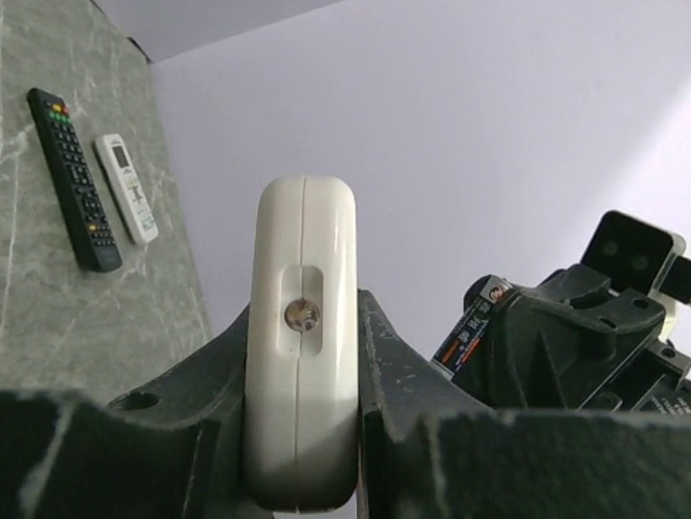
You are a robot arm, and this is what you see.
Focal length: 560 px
<question>Does the point at <194, 341> lie beyond 100 cm of the camera? Yes or no?</question>
<answer>No.</answer>
<question>the point at <405, 317> vs the point at <26, 165>, which is further away</question>
<answer>The point at <405, 317>.</answer>
<question>For the log: distance between the point at <405, 317> and the point at <408, 66>?</question>
<answer>Approx. 40.2 cm.</answer>
<question>Of the point at <186, 13> and the point at <585, 337>, which has the smaller depth?</question>
<answer>The point at <585, 337>.</answer>
<question>i need the depth for the point at <408, 66></question>
<answer>Approx. 88.6 cm.</answer>
